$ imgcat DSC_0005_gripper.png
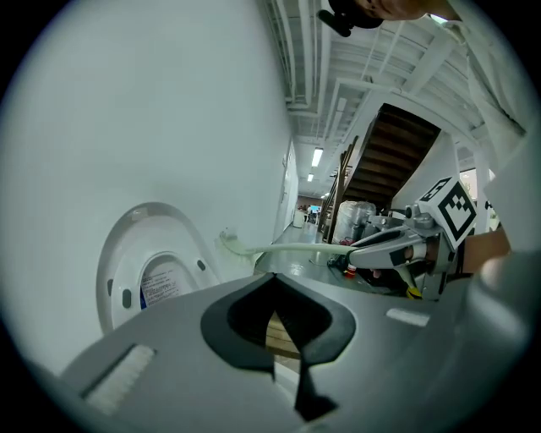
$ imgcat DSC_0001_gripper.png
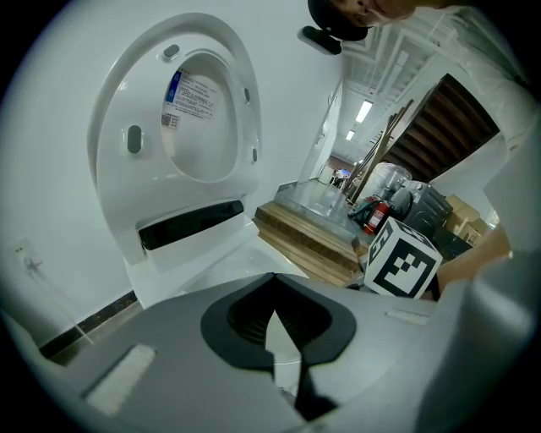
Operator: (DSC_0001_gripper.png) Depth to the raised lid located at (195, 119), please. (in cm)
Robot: 23
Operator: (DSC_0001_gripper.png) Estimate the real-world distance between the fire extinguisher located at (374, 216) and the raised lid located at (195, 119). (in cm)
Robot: 171
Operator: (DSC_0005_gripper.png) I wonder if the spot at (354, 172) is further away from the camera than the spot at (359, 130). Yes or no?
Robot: Yes.
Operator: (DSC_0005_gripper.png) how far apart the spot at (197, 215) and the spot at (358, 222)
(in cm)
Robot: 222
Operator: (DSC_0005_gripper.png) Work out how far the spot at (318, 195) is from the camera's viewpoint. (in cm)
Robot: 450
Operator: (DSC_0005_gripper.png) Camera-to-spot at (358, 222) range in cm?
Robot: 188
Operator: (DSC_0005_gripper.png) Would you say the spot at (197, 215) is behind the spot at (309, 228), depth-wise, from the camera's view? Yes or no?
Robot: No.
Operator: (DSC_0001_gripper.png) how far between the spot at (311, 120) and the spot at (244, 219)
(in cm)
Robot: 143
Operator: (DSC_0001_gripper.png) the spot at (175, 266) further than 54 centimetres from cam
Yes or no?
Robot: No.
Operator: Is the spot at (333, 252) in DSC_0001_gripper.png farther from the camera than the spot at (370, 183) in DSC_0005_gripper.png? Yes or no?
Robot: No.
